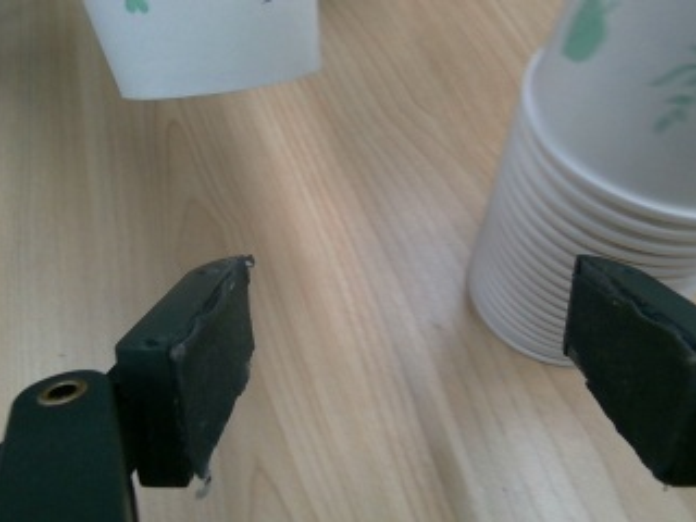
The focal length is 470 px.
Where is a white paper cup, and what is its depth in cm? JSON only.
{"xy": [190, 48], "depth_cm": 10.1}
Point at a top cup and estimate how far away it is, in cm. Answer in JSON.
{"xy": [684, 83], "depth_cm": 8.1}
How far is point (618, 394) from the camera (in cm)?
8.3
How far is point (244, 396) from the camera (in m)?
0.18
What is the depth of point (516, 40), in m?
0.28
